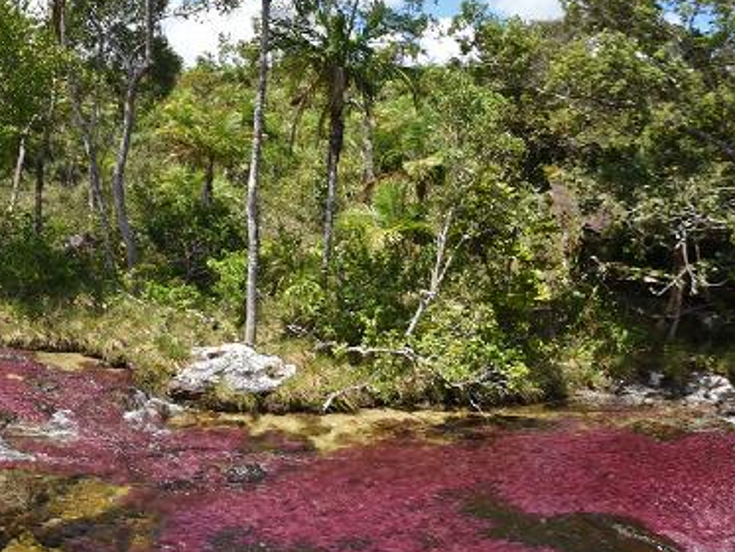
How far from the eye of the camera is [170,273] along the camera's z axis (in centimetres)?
2978

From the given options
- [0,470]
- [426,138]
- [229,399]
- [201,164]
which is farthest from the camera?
[201,164]

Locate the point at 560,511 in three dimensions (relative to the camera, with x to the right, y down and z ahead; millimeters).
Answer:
(2764, 3573, 15990)

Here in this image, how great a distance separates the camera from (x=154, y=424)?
18.7m

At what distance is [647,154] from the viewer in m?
26.4

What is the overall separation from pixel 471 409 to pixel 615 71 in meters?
9.09

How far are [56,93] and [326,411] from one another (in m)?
15.0

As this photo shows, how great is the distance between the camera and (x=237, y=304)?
26550 mm

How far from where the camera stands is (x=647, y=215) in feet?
82.6

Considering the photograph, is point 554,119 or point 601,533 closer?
point 601,533

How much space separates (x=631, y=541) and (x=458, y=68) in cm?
1697

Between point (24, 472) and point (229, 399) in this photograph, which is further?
point (229, 399)

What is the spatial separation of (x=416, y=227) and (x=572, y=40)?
21.3ft

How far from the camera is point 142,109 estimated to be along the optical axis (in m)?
46.4

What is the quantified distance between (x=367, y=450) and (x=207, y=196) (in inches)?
740

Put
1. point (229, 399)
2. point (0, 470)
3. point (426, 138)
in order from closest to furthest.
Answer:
point (0, 470) → point (229, 399) → point (426, 138)

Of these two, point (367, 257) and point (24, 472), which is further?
point (367, 257)

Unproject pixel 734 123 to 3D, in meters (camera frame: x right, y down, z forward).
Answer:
(8.10, -3.49, 25.37)

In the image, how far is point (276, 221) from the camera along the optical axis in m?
34.1

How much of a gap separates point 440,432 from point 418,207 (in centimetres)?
879

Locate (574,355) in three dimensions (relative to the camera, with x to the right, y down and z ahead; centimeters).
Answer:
(451, 186, 2452)

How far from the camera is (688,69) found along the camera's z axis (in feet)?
83.9

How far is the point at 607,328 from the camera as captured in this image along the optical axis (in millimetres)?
25685
